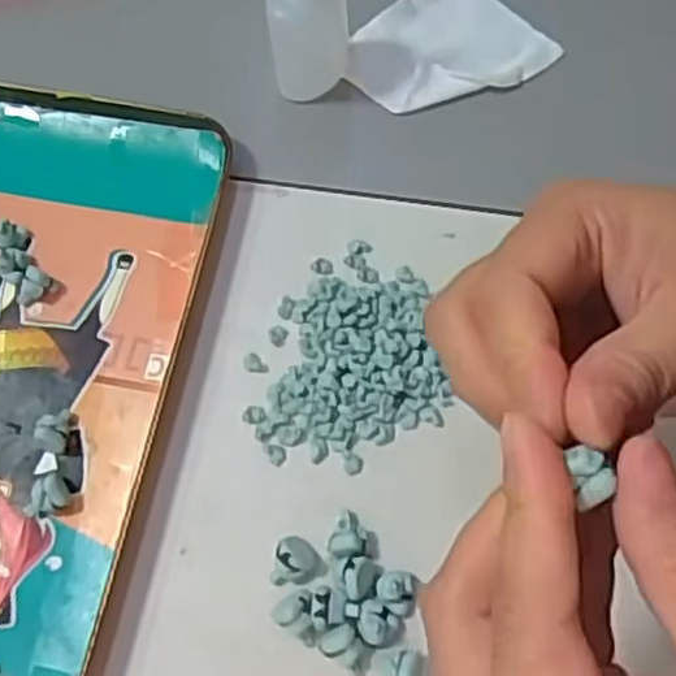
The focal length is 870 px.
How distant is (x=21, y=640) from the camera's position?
26.7 centimetres

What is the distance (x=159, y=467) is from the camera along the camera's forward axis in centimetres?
28.6

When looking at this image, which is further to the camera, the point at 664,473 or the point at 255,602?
the point at 255,602

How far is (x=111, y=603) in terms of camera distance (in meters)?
0.272

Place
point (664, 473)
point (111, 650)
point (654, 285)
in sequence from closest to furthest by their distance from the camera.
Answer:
point (664, 473) < point (654, 285) < point (111, 650)

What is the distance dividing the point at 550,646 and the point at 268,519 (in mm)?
133

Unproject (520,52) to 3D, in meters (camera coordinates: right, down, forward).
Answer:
(0.073, -0.115, 0.348)

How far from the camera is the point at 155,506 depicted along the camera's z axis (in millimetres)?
282

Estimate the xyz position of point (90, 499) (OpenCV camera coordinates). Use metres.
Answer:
(-0.080, 0.052, 0.282)

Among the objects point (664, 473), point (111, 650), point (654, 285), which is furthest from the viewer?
point (111, 650)

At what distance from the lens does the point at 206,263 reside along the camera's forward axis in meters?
0.312

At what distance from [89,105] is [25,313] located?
0.085 metres

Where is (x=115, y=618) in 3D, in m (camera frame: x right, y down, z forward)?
(-0.068, 0.085, 0.272)

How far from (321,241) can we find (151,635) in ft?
0.466

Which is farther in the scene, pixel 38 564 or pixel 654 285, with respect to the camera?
pixel 38 564

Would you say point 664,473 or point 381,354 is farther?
point 381,354

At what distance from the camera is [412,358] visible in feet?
0.966

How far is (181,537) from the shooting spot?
0.280 metres

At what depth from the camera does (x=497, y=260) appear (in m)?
0.205

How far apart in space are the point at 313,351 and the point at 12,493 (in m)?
0.109

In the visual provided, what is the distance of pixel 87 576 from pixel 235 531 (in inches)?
1.86

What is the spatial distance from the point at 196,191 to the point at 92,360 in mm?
73

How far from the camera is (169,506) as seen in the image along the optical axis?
0.926ft
